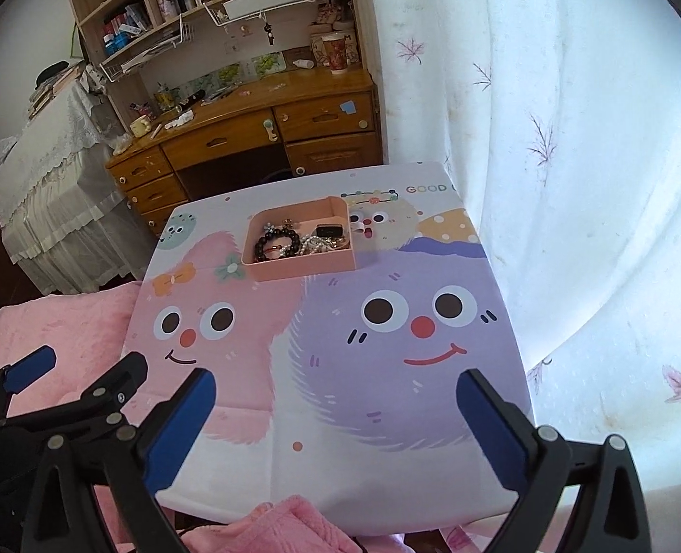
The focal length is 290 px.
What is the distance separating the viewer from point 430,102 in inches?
20.88

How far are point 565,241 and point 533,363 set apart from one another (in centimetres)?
17.7

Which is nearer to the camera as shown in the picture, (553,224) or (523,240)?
(553,224)

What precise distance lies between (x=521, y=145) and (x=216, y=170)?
139.8 cm

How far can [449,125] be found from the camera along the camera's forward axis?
0.432 m

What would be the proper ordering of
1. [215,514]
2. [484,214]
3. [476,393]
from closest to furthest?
[476,393]
[215,514]
[484,214]

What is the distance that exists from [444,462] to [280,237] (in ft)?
1.449

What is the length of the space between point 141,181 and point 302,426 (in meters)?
1.258

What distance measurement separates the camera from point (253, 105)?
850mm

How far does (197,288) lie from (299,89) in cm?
79.9

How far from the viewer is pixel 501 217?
0.337 meters

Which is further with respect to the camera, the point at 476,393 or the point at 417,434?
the point at 417,434

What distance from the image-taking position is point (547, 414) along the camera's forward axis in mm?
243

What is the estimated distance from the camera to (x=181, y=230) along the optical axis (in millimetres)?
596

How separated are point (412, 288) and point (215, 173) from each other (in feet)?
4.150

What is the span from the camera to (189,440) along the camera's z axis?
0.079 metres

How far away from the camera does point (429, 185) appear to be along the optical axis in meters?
0.551

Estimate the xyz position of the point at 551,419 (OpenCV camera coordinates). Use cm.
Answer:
(23.7, 15.6, 23.3)

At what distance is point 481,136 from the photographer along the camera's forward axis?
1.276 feet

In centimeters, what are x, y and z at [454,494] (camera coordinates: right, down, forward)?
(13.3, 24.9, 24.8)

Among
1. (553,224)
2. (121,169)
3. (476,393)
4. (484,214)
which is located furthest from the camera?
(121,169)

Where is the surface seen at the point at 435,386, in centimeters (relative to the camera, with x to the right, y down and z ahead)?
(11.9, 13.5, 33.1)

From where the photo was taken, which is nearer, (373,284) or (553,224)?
(553,224)
